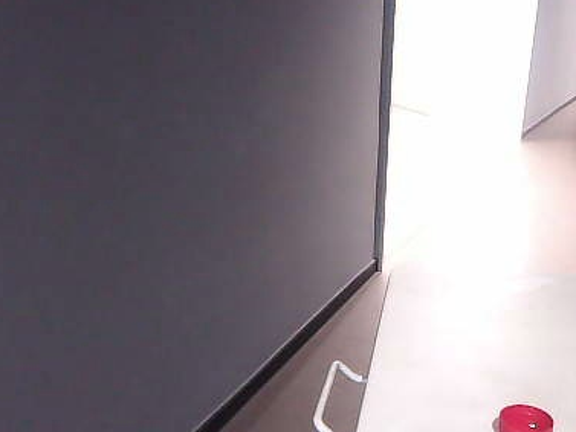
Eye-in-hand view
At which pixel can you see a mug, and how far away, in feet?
no mug in view
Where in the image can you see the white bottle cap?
not in this picture
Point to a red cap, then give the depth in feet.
(526, 426), 1.3 ft
